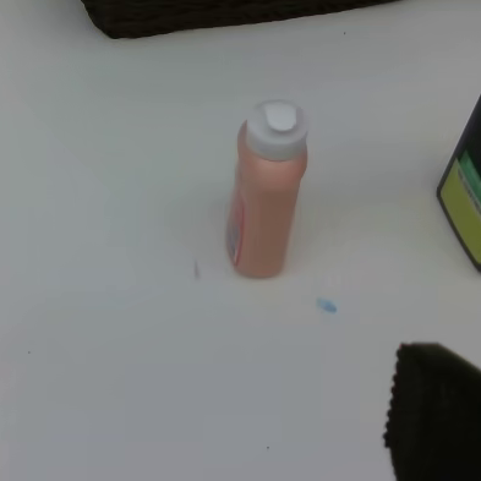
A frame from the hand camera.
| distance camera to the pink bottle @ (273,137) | 34 cm |
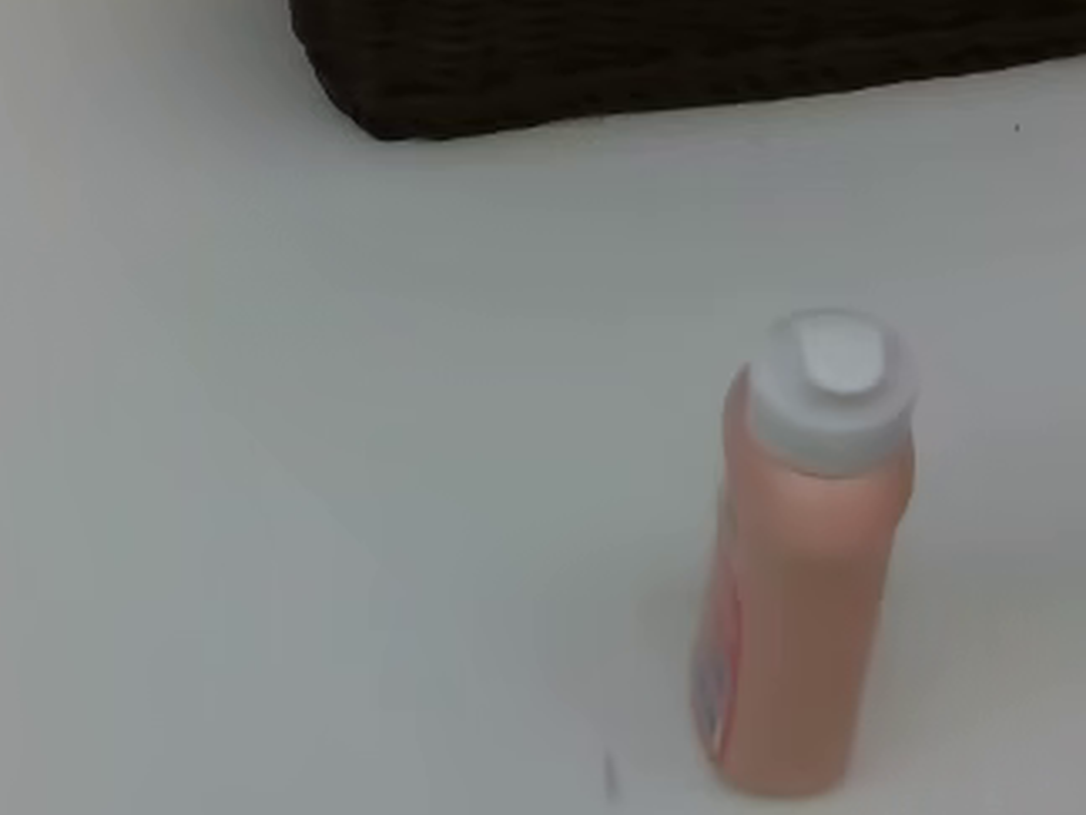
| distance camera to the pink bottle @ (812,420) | 34 cm |
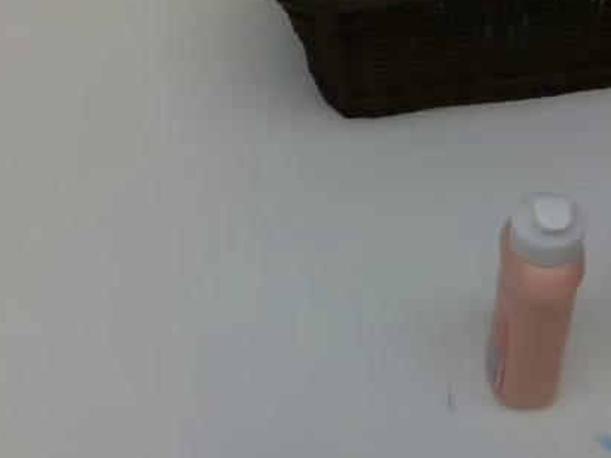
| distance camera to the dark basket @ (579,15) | 49 cm |
